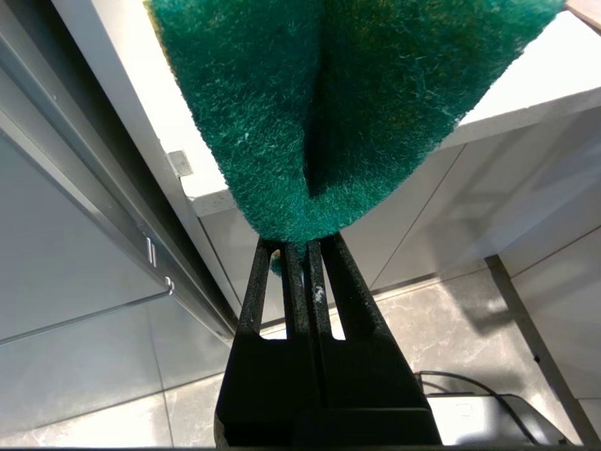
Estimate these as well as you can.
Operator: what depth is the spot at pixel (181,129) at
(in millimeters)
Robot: Approx. 367 millimeters
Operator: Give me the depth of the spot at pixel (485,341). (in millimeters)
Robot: Approx. 1098 millimeters
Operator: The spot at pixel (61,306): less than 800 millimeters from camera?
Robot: Yes
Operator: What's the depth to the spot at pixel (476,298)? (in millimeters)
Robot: Approx. 1157 millimeters
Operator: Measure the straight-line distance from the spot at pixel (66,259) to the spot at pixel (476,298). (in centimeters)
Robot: Approx. 110 centimeters
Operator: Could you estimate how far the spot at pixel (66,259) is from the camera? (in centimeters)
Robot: Approx. 29 centimeters
